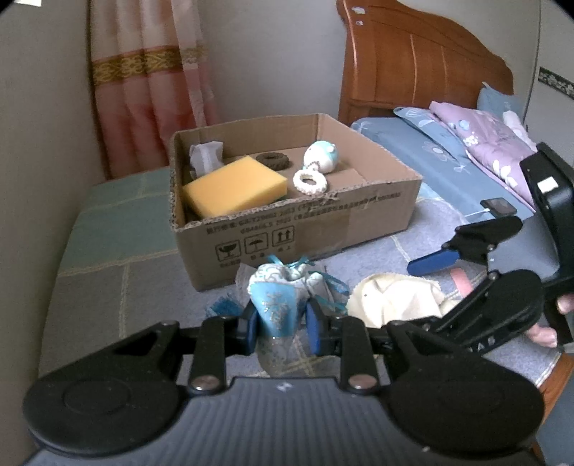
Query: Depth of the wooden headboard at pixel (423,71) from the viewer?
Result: 100 cm
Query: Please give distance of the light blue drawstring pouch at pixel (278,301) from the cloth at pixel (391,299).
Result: 12 cm
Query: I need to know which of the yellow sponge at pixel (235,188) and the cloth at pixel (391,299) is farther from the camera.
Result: the yellow sponge
